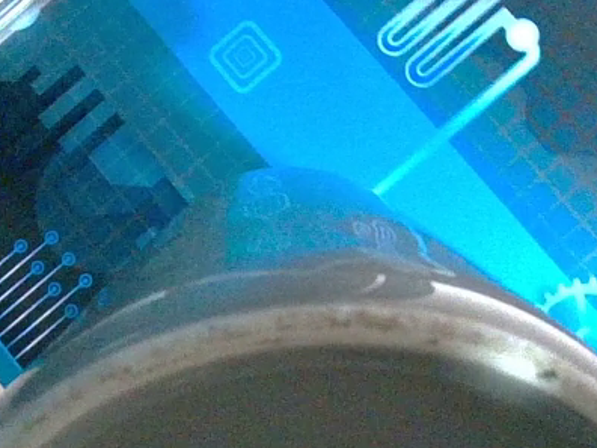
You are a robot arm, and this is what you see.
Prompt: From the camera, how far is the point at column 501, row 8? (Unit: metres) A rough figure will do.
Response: The point at column 501, row 8 sits about 0.75 metres away.

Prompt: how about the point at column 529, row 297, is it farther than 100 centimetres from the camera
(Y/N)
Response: N

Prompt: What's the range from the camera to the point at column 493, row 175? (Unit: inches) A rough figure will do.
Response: I'd estimate 29 inches.

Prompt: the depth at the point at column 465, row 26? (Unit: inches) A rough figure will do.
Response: Close to 30 inches.

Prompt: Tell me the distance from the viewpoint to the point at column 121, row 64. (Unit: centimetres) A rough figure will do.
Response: I'd estimate 79 centimetres.

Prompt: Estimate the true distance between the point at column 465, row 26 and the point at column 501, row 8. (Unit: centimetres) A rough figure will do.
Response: 5 centimetres or so.

